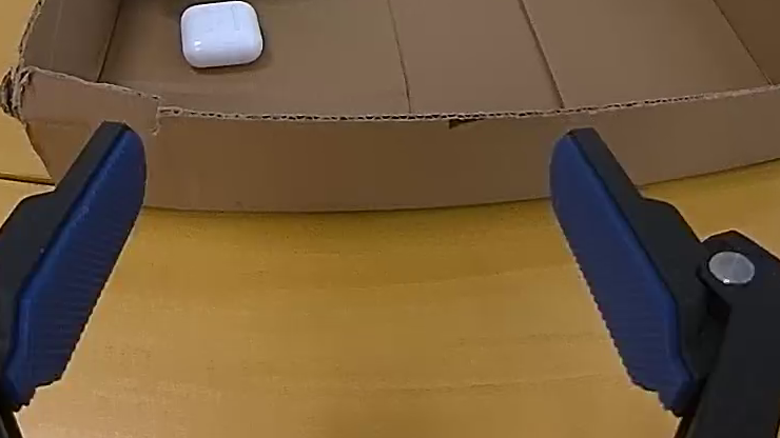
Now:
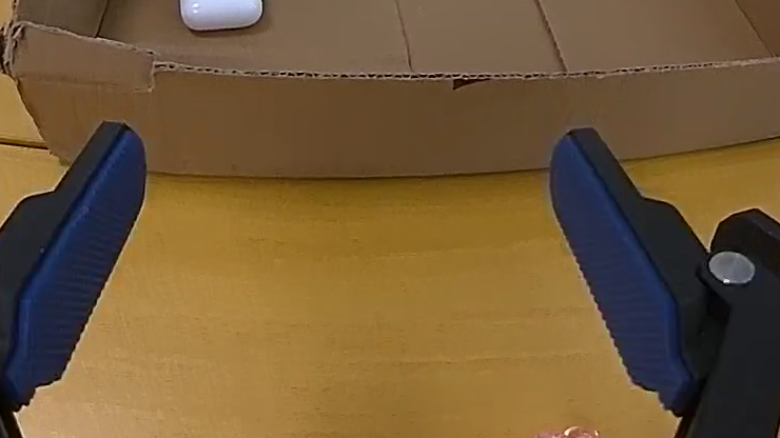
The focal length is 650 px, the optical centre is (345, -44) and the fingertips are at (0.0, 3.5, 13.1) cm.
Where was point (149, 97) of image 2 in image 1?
[154, 140]
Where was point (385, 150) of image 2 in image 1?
[384, 185]
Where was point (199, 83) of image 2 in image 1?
[203, 127]
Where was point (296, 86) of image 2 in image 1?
[297, 130]
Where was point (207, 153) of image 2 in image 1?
[210, 189]
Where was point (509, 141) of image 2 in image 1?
[507, 171]
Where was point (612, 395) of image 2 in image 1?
[607, 419]
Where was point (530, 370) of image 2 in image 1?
[528, 394]
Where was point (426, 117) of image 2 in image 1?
[423, 154]
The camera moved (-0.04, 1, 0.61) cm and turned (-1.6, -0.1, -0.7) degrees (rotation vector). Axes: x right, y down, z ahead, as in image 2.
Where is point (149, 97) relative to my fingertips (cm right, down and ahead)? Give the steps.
In image 1: (154, 140)
Lens distortion: too large to triangulate
Estimated depth: about 22.2 cm
Right of the camera: about -7.1 cm
Down from the camera: about 5.1 cm
From the fingertips = (right, down, depth) - fingertips = (-7.1, 5.1, 22.2) - (0.0, 3.5, 13.1) = (-7.1, 1.6, 9.1) cm
If I closed now, would that point be between the fingertips? no
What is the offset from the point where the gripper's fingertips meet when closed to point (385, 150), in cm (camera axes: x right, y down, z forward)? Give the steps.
In image 1: (384, 185)
Lens distortion: too large to triangulate
Estimated depth: about 25.8 cm
Right of the camera: about 1.6 cm
Down from the camera: about 7.9 cm
From the fingertips = (right, down, depth) - fingertips = (1.6, 7.9, 25.8) - (0.0, 3.5, 13.1) = (1.6, 4.4, 12.7) cm
If I closed now, would that point be between the fingertips? no
